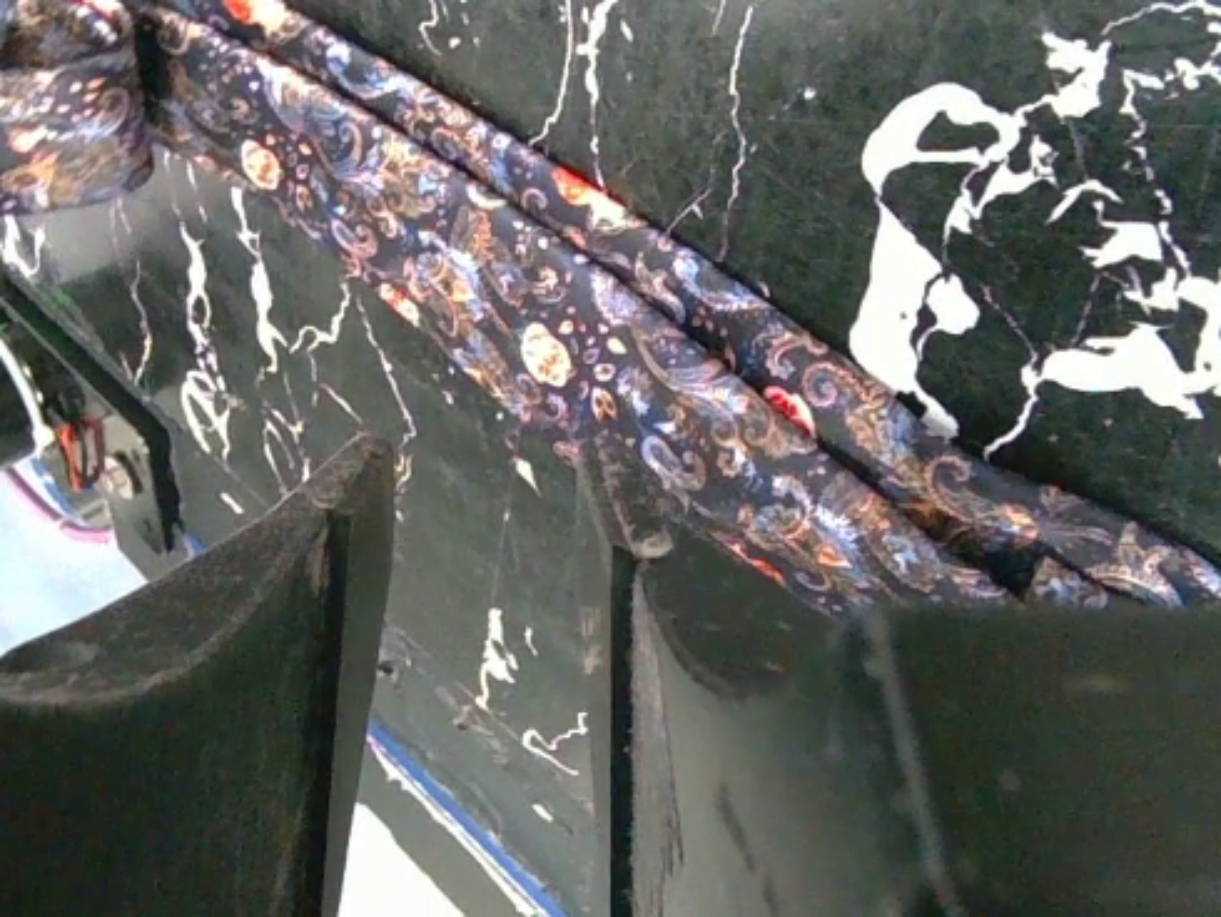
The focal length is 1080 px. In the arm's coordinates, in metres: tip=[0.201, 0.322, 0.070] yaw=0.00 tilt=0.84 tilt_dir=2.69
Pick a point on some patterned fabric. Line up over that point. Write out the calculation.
Patterned fabric: pixel (1, 51)
Spot straight below the gripper: (678, 336)
Offset right in the image ≈ -0.141 m
Offset up in the image ≈ 0.028 m
Image right, in the arm's axes = (cos(yaw), sin(yaw)) = (cos(0.00), sin(0.00)) = (1.000, 0.000)
Image up, in the arm's axes = (-sin(yaw), cos(yaw)) = (0.000, 1.000)
Move = offset right · image right + offset up · image up = -0.141 · (1.000, 0.000) + 0.028 · (0.000, 1.000) = (-0.141, 0.028) m
Target = tip + move = (0.201, 0.322) + (-0.141, 0.028) = (0.060, 0.350) m
Distance to move = √((-0.141)² + 0.028²) = 0.144 m
Lined up before moving (within 0.02 m)? 0.144 ≥ 0.02, so no
